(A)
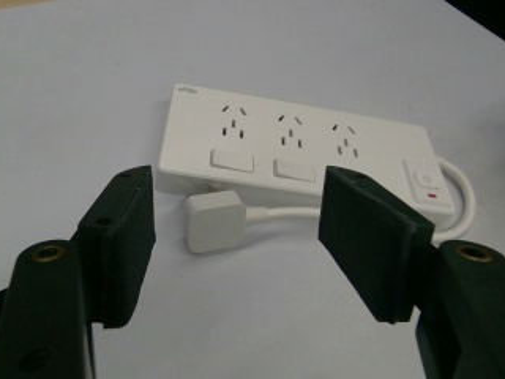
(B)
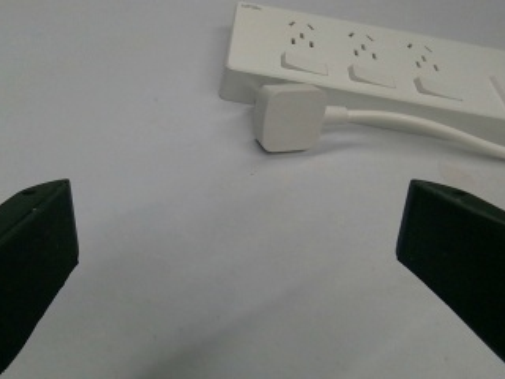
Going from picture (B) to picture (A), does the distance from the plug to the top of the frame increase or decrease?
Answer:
increase
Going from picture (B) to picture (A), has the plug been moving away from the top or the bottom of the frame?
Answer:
the top
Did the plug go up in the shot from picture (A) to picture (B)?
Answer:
yes
